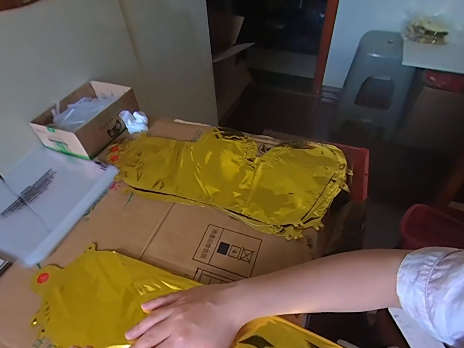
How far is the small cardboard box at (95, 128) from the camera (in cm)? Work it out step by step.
Endpoints: (47, 147), (132, 88)
True size ≈ 23.4 cm
Size in pixels = √((132 - 47)² + (147 - 88)²) = 103 px
Focal length ≈ 280 px
Distance = focal length · true size / size in pixels = 280 · 23.4 / 103 = 63.6 cm
